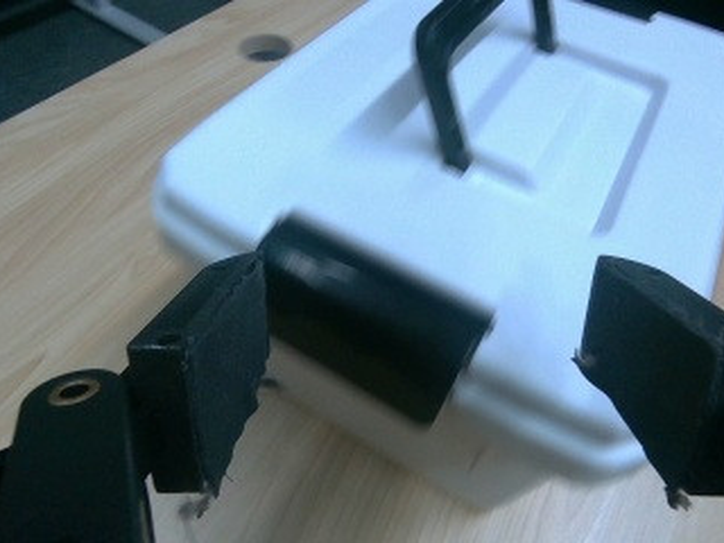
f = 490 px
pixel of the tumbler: Tumbler not visible
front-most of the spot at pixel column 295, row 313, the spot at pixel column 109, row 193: The spot at pixel column 295, row 313
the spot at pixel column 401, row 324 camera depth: 13.4cm
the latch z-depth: 13.5cm
